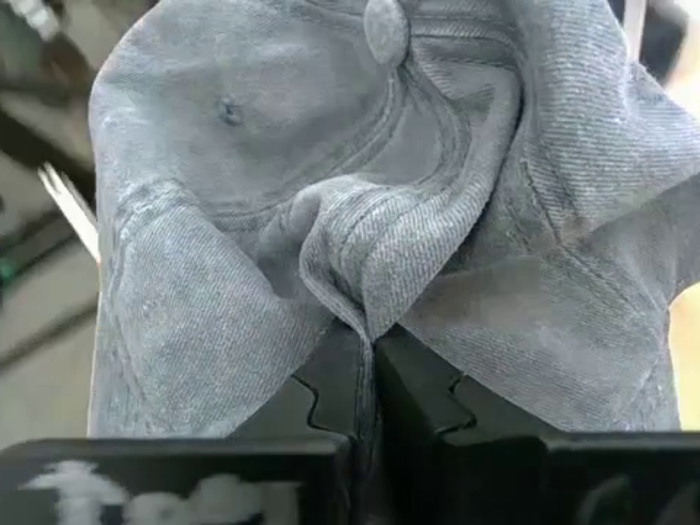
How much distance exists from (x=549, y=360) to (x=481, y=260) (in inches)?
1.01

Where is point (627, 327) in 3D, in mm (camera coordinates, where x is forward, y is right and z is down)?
(104, 60, 14)

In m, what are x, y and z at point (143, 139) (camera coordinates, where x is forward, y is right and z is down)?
(0.132, -0.059, -0.035)

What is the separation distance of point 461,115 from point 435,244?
0.131 feet

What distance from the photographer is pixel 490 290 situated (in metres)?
0.107

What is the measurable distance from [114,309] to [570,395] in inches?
4.31

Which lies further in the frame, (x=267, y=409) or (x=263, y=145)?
(x=263, y=145)

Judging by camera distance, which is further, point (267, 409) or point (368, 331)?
point (368, 331)

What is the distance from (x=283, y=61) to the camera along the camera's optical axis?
0.441 ft

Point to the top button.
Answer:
(382, 22)

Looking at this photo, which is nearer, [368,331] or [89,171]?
[368,331]

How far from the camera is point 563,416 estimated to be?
4.01 inches

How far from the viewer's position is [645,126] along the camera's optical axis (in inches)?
3.72

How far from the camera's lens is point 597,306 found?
10.4cm

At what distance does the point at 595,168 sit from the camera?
95 mm

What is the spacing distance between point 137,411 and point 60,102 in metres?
0.495

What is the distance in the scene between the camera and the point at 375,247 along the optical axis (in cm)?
9.6

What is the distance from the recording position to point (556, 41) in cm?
9.7
